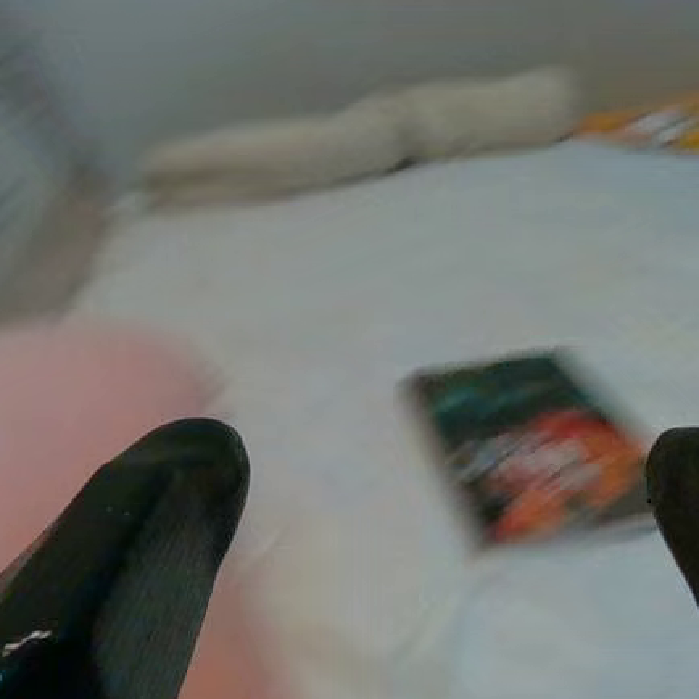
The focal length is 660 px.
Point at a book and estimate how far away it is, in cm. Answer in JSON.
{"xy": [541, 458], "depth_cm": 46.3}
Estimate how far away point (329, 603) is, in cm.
38.4
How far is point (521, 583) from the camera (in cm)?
38.3
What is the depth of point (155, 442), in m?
0.09
